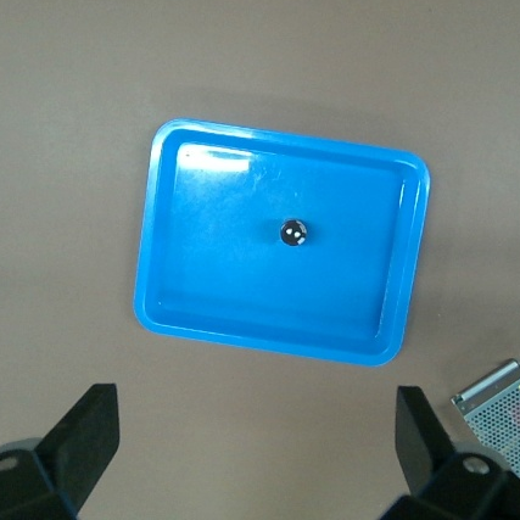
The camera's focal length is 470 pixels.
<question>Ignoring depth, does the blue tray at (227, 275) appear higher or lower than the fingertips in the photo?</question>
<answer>Higher</answer>
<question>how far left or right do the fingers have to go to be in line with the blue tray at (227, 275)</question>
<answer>Left by 66 mm</answer>
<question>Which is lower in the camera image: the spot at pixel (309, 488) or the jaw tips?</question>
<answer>The spot at pixel (309, 488)</answer>
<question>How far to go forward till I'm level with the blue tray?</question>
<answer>440 mm</answer>
